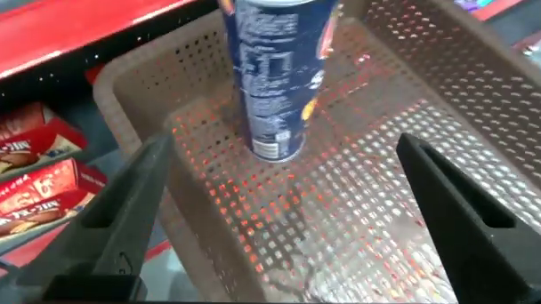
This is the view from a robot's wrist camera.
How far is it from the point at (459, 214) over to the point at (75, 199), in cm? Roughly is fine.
59 cm
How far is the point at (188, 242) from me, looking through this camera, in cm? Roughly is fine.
22 cm
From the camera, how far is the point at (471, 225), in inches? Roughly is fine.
3 in
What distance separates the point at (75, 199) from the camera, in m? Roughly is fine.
0.52 m
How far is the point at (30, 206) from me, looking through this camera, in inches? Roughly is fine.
19 in
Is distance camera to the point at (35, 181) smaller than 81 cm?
yes
